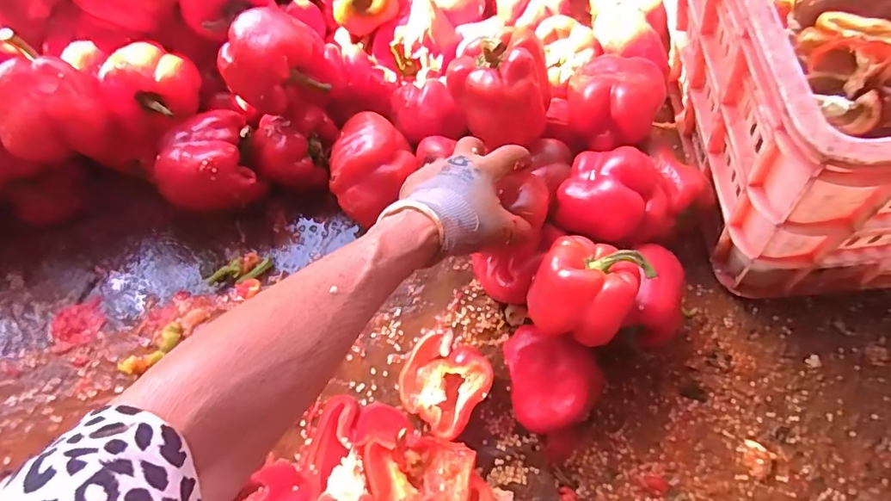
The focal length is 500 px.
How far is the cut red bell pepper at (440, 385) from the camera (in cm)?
47.5
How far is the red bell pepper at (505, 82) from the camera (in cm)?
48.8
